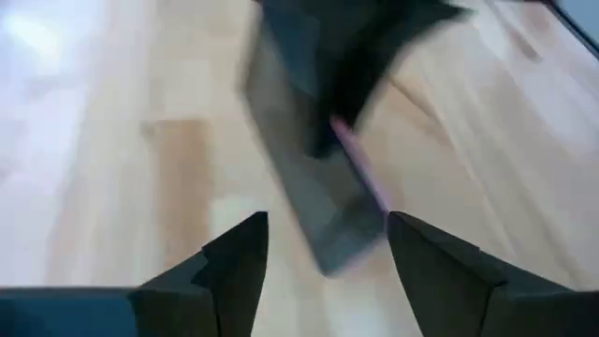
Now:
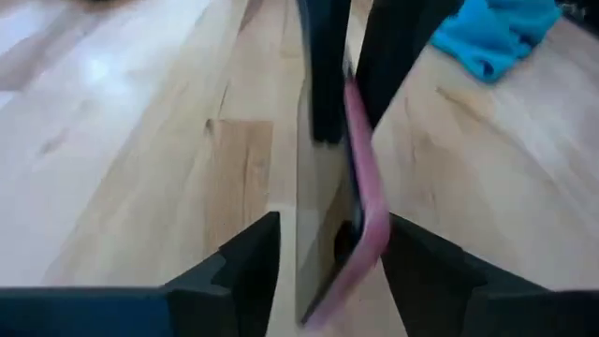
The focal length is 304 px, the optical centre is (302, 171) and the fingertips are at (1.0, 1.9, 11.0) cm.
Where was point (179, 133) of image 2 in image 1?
[118, 141]
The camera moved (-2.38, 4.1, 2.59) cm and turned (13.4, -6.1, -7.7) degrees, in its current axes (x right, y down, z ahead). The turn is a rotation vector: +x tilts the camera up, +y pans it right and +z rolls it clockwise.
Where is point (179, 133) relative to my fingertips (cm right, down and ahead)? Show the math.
Match in image 1: (118, 141)
Lens distortion: small
With the camera's turn undone = (118, 141) rotated by (-13.4, 6.1, 7.7) degrees = (161, 191)
Disparity in y = 191 - 133 = 58 px
Pixels from centre = 191 - 171 = 20 px
Depth = (focal length * move down - pixels from centre * move ahead) / disparity = (304 * 4.1 - 20 * 2.59) / 58 = (1246.4 - 51.8) / 58 = 1194.6 / 58 = 20.6 cm
Right of the camera = (x - centre x) * depth / focal length = (179 - 302) * 20.6 / 304 = -8.3 cm
Down from the camera = (y - centre y) * depth / focal length = (133 - 171) * 20.6 / 304 = -2.6 cm
Offset = (right, down, depth) - fingertips = (-8.3, -2.6, 20.6) - (1.0, 1.9, 11.0) = (-9.3, -4.5, 9.6) cm
Would the fingertips close on that exact spot? no
